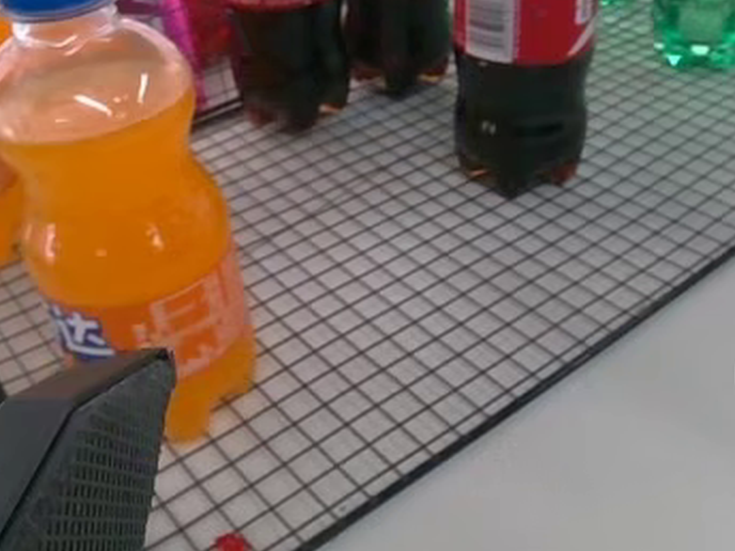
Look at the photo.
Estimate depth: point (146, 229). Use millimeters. Approximately 240 millimeters.
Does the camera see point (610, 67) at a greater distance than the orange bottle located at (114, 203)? Yes.
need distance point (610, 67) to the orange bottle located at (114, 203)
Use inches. Approximately 13.4 inches.
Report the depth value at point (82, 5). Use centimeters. Approximately 21.1 centimeters.
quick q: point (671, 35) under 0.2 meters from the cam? No.
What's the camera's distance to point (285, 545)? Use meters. Approximately 0.249 meters.
